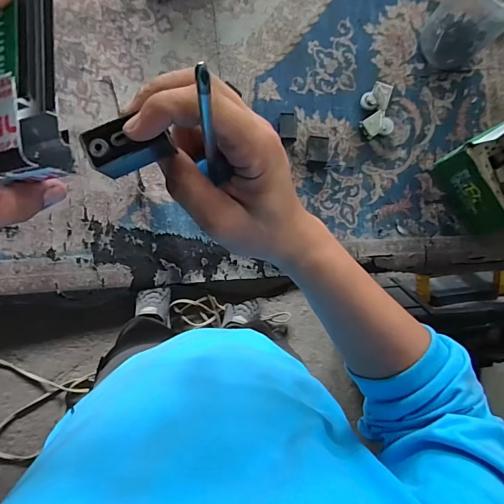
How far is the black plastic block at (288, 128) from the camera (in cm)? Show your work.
Edge pixels: (288, 112), (288, 140)
Physical size ≈ 4.5 cm
Apparent size = 140 - 112 = 28 px
Focal length ≈ 380 px
Distance = focal length × physical size / apparent size = 380 × 4.5 / 28 = 61.1 cm
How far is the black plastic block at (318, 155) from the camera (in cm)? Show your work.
Edge pixels: (316, 135), (316, 170)
Physical size ≈ 5.5 cm
Apparent size = 170 - 135 = 35 px
Distance = focal length × physical size / apparent size = 380 × 5.5 / 35 = 59.7 cm
